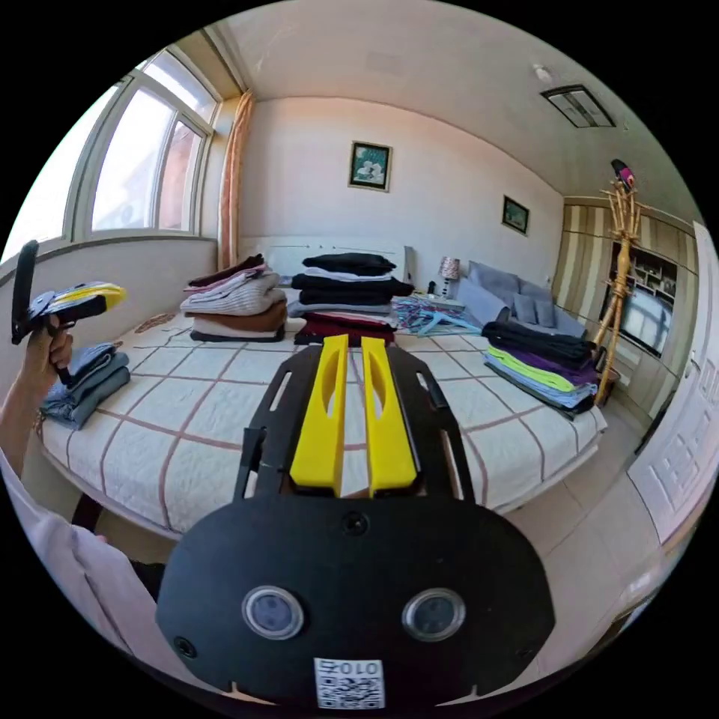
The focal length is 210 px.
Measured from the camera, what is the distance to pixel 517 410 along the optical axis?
17.95 inches

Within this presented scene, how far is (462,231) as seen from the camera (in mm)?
2086

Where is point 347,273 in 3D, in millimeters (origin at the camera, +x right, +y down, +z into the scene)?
(-40, -283, 603)

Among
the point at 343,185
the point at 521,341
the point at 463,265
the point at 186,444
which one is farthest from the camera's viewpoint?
the point at 463,265

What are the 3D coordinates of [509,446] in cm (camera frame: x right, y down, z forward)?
(31.5, 16.8, 36.0)

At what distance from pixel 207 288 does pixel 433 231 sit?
7.906 ft

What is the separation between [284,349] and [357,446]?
44.2 cm

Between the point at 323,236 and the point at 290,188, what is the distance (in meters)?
0.660

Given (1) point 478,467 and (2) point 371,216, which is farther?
(2) point 371,216

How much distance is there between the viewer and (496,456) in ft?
1.120

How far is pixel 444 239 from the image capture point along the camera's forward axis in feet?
6.961

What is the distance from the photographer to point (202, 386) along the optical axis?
0.431m

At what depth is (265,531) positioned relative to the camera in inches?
1.61

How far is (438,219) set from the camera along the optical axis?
2003 millimetres

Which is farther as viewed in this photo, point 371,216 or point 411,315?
point 371,216

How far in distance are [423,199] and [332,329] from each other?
2280 millimetres

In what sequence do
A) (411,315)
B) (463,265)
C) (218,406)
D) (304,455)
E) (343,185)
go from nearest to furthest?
(304,455), (218,406), (411,315), (343,185), (463,265)

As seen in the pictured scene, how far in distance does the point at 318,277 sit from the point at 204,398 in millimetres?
460

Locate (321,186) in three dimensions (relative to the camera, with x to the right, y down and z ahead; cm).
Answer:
(-40.5, -188.7, 171.3)

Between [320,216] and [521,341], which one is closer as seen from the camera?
[521,341]

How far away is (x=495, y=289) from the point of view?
2.152 meters

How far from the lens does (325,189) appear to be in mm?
1730
